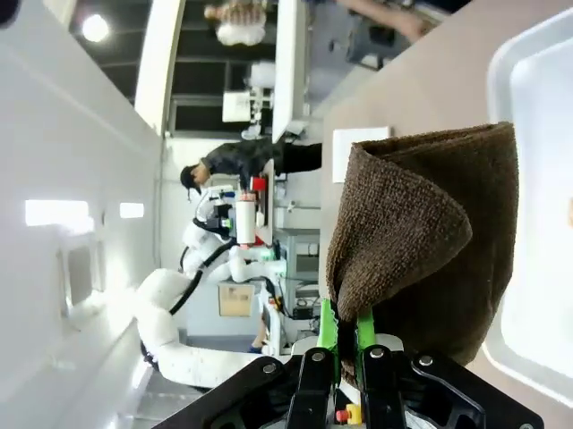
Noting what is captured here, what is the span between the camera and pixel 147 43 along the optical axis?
448.9 cm

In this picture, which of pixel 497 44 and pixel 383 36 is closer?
pixel 497 44

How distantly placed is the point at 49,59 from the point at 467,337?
283.9cm

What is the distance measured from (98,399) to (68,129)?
250.4 centimetres

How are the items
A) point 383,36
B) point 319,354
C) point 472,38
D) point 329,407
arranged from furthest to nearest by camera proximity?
1. point 383,36
2. point 472,38
3. point 319,354
4. point 329,407

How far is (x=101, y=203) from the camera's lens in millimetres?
3022

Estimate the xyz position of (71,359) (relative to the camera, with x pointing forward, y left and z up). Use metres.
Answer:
(2.159, 1.748, -1.129)

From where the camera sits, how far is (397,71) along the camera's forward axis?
0.543 metres

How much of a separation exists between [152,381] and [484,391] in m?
4.771

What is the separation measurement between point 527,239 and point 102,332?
349.0cm

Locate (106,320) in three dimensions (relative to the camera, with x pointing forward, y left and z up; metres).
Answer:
(3.006, 1.836, -1.014)

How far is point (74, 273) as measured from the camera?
2.434 m

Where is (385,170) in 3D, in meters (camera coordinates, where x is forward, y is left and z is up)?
(0.104, -0.034, 0.018)

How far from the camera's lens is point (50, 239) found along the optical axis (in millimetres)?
2070

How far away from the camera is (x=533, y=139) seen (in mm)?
261

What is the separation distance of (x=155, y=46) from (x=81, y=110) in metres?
2.769

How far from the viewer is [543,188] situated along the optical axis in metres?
0.252

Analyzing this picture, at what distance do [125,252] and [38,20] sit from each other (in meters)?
2.805

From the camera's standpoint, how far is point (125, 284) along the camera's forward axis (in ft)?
11.811

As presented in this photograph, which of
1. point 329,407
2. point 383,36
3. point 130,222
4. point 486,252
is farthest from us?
point 130,222

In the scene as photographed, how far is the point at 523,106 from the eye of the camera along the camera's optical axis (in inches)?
10.57

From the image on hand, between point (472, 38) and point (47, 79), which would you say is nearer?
point (472, 38)

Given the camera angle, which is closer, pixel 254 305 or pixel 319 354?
pixel 319 354
